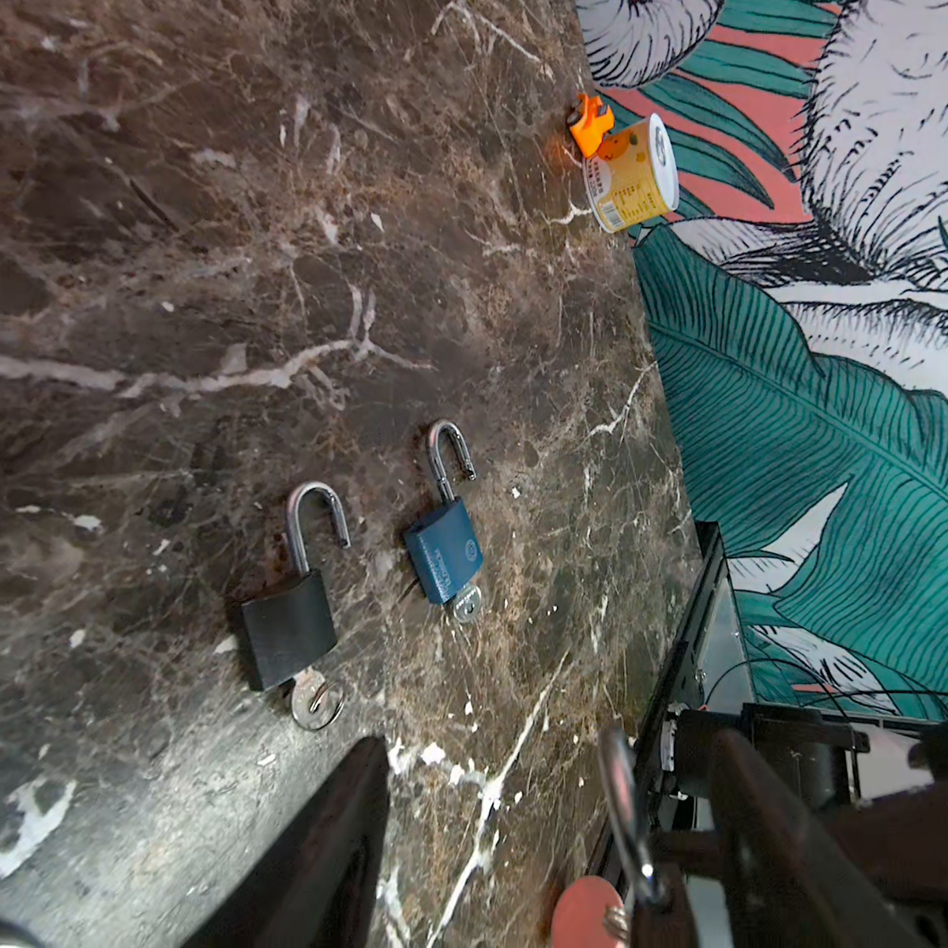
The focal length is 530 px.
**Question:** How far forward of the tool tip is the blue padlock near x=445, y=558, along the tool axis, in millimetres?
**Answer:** 140

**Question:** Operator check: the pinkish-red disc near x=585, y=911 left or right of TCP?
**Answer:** right

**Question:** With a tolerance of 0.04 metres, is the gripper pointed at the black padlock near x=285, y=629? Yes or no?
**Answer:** no

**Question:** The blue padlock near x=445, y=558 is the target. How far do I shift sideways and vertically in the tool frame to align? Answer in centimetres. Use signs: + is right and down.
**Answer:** -4, 6

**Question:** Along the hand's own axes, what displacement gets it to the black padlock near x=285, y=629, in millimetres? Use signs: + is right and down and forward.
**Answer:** -85, 41, 76

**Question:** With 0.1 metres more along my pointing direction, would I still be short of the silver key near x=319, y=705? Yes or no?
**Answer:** no

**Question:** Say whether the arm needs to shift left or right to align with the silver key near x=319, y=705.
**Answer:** left

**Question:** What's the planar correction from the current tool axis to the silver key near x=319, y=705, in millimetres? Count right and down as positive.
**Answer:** -81, 77

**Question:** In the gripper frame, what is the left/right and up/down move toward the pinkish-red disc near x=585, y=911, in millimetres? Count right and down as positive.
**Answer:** 26, 261

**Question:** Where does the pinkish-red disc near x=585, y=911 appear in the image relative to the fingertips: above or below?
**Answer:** below

